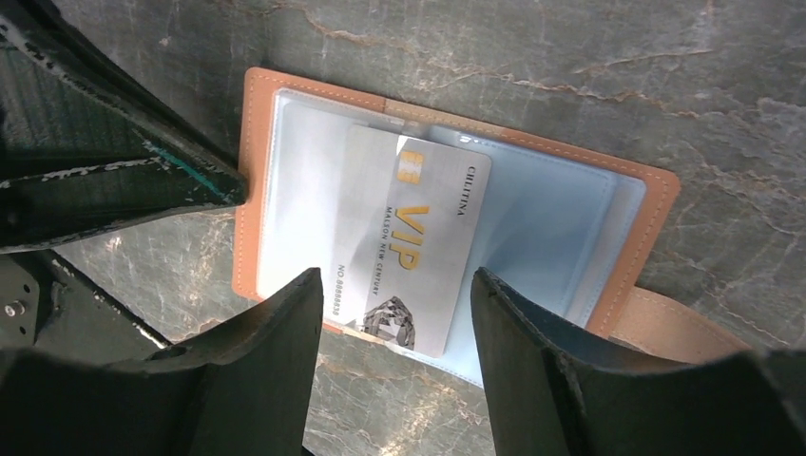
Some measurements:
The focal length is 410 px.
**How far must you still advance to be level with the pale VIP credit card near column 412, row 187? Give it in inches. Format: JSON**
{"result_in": 1.1}

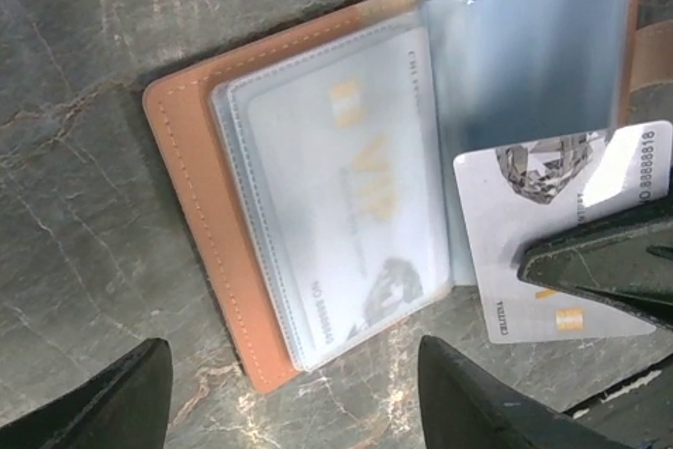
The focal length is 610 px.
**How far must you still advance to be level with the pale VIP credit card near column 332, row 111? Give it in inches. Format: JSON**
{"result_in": 2.0}

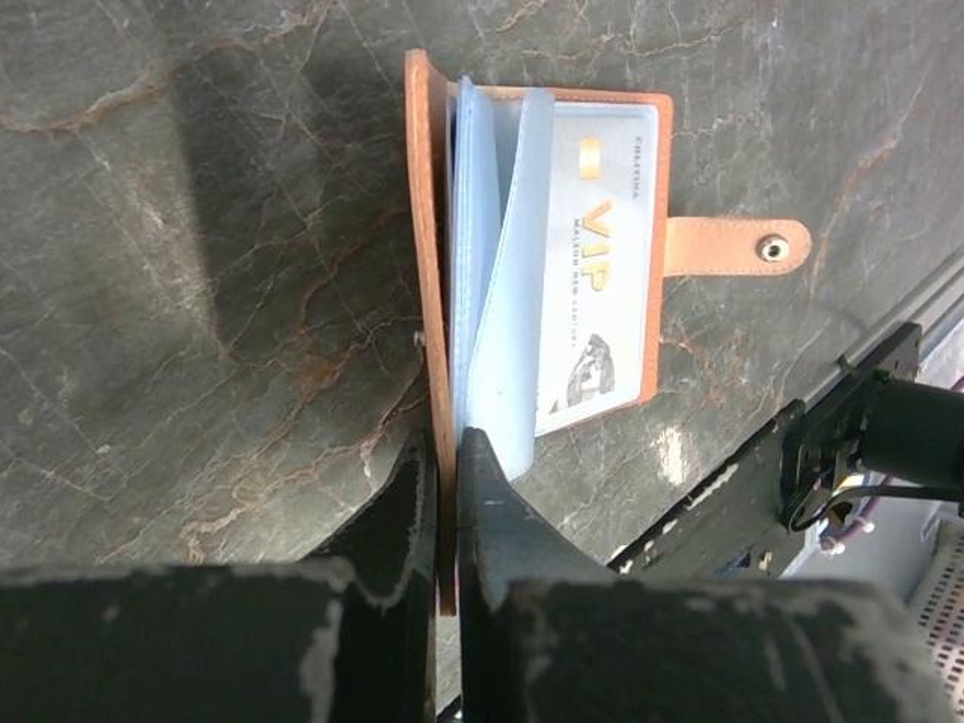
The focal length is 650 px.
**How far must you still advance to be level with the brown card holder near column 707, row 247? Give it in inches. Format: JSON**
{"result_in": 3.8}

